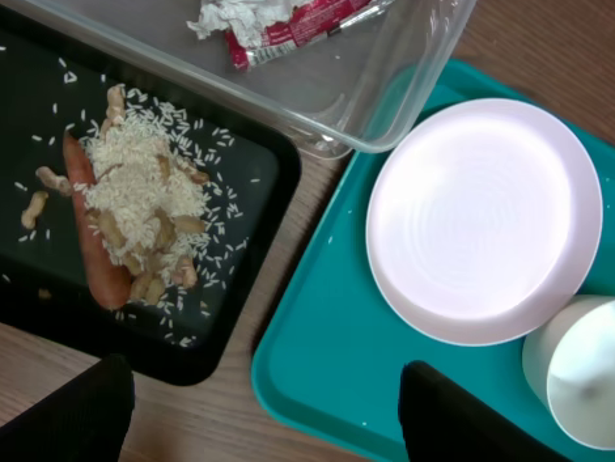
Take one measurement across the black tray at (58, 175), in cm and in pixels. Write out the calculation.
Real size ~ 19.8 cm
Opposite edges: (6, 322), (102, 53)
Size in pixels = sqrt((102 - 6)**2 + (322 - 53)**2) = 286 px
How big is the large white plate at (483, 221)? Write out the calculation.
Real size ~ 18.7 cm
Opposite edges: (484, 100), (484, 344)
Size in pixels = 344 - 100 = 244 px
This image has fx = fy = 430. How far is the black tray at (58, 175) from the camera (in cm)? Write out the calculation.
Distance = focal length * real size / size in pixels = 430 * 19.8 / 286 = 29.8 cm
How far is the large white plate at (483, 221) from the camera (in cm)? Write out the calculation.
Distance = focal length * real size / size in pixels = 430 * 18.7 / 244 = 33.0 cm
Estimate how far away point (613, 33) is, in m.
0.327
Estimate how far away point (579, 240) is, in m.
0.330
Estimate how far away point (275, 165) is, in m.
0.315
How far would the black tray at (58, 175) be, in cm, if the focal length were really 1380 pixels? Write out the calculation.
Distance = focal length * real size / size in pixels = 1380 * 19.8 / 286 = 95.5 cm
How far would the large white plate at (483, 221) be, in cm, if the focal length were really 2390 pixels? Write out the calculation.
Distance = focal length * real size / size in pixels = 2390 * 18.7 / 244 = 183.2 cm
